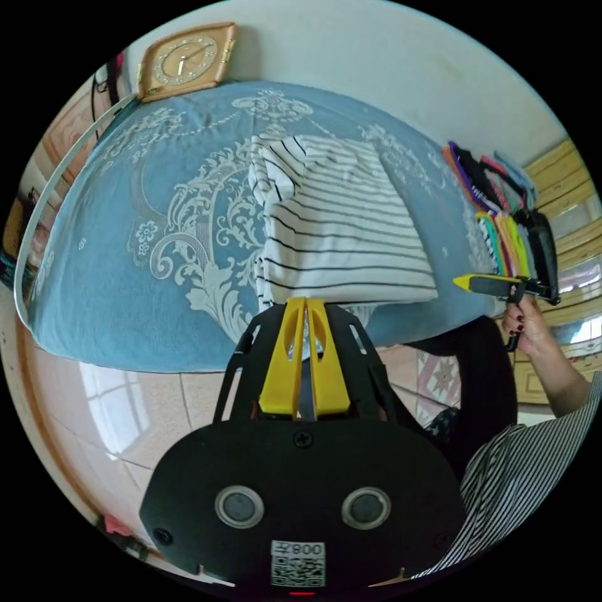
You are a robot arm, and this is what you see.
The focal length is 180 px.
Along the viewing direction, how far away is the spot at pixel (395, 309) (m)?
0.346 m or so.
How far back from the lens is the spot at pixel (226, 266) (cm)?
It's about 28.0 cm away.
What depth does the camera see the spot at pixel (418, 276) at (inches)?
It's 12.3 in away.
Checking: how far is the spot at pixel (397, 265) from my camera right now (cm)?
Its depth is about 30.8 cm.
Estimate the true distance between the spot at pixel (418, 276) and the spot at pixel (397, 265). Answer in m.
Around 0.057 m, point to point.
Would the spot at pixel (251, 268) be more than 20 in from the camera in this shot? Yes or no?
no
